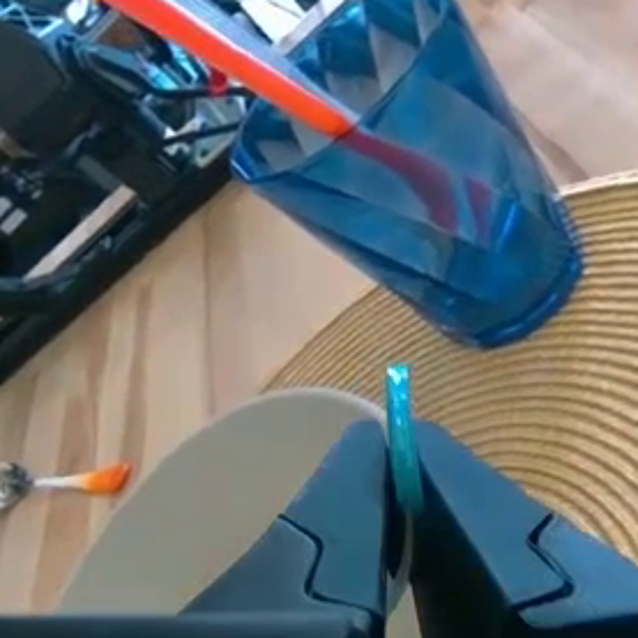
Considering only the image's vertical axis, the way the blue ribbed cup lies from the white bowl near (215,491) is up.
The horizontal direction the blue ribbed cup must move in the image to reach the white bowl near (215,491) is left.
